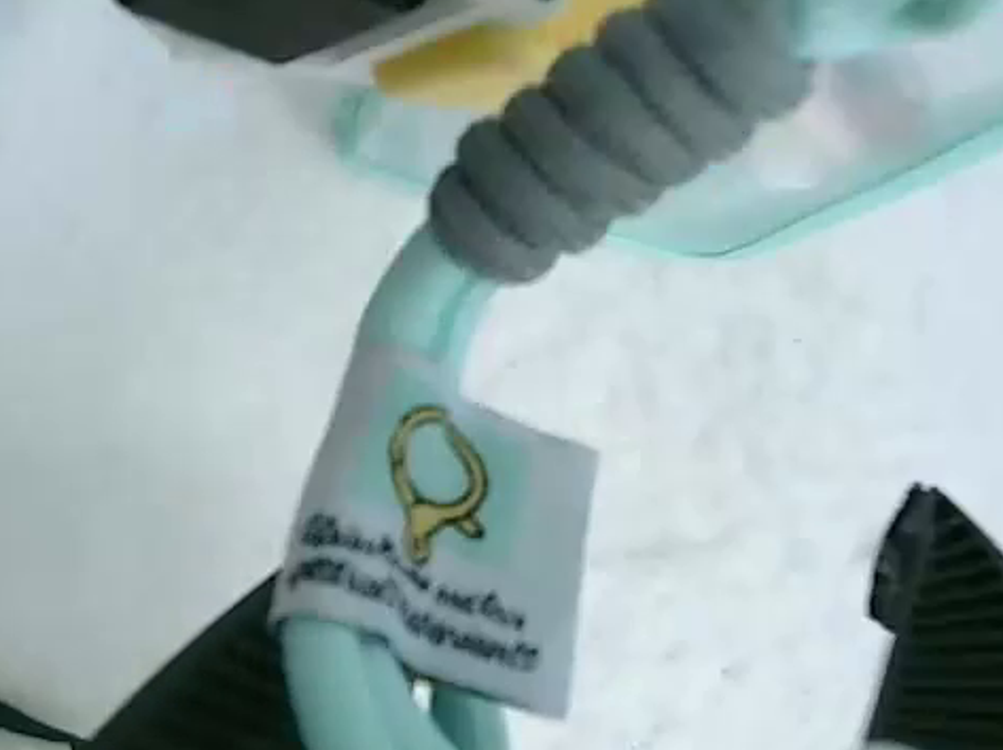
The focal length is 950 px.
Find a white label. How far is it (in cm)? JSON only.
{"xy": [435, 539], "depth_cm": 10.1}
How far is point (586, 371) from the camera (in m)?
0.299
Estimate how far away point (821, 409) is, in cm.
32.7
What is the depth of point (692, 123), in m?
0.103
